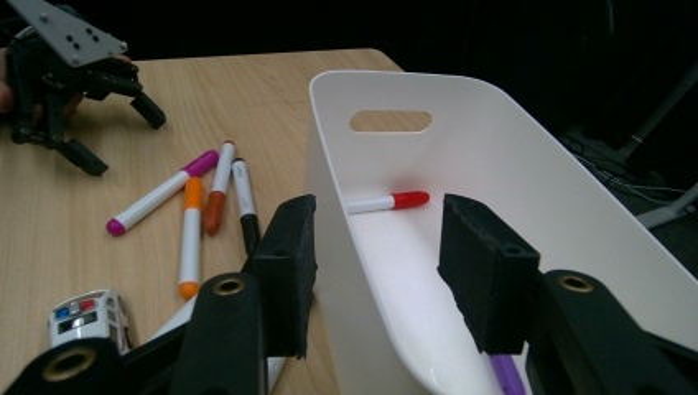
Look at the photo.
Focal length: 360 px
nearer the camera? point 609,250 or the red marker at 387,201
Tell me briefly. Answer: Of point 609,250 and the red marker at 387,201, the camera is closer to point 609,250.
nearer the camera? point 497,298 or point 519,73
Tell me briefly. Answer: Of point 497,298 and point 519,73, the camera is closer to point 497,298.
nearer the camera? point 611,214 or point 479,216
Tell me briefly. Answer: Of point 611,214 and point 479,216, the camera is closer to point 479,216.
